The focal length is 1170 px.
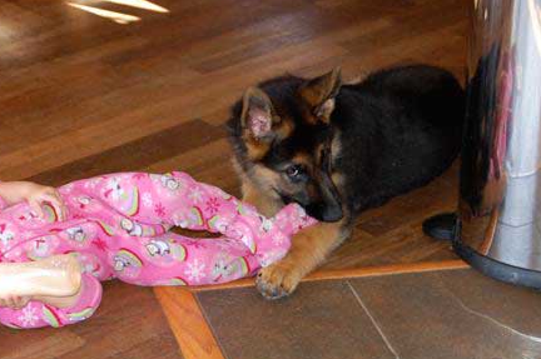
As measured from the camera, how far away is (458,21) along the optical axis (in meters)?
4.52

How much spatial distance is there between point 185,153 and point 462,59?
120 centimetres

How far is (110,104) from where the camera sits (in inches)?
152

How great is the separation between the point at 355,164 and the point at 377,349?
62cm

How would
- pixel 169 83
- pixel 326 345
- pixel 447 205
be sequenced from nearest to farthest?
1. pixel 326 345
2. pixel 447 205
3. pixel 169 83

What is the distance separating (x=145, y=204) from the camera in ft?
9.58

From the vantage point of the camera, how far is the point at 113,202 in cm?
293

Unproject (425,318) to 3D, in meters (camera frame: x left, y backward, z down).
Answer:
(-0.37, -2.77, 0.33)

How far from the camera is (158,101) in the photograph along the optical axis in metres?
3.86

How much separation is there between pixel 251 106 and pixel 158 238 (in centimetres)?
40

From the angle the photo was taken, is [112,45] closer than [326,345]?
No

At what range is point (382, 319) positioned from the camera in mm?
2762

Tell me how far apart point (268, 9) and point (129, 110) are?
3.45 ft

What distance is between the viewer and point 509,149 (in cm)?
282

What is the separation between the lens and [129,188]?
115 inches

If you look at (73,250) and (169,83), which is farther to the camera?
(169,83)

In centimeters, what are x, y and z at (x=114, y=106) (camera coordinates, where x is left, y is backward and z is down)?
(51, -383, -24)

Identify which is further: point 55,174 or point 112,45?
point 112,45

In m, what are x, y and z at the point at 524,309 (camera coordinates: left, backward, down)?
(-0.60, -2.80, 0.31)

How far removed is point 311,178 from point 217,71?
1193mm

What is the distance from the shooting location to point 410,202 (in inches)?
131

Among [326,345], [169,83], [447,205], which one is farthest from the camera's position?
[169,83]

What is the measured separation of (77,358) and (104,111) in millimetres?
1331
